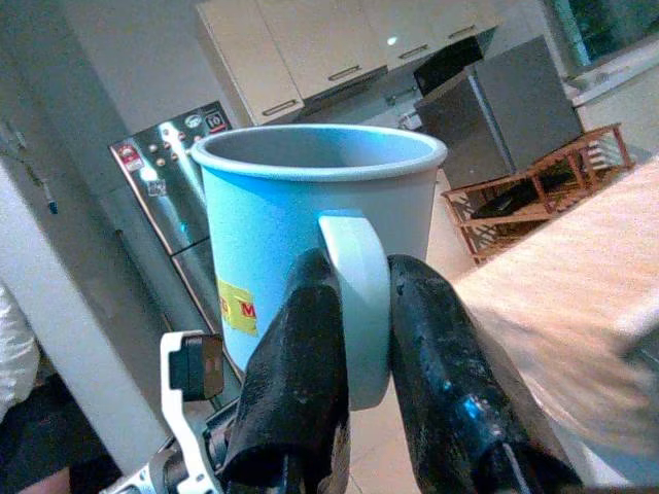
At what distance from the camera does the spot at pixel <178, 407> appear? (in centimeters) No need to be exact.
25 cm
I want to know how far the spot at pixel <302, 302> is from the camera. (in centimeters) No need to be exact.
7 cm
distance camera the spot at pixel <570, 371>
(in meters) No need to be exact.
0.25 m
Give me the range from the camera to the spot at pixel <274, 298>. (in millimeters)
121 mm
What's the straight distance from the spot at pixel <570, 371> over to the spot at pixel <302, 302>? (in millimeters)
247 mm
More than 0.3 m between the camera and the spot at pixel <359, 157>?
no
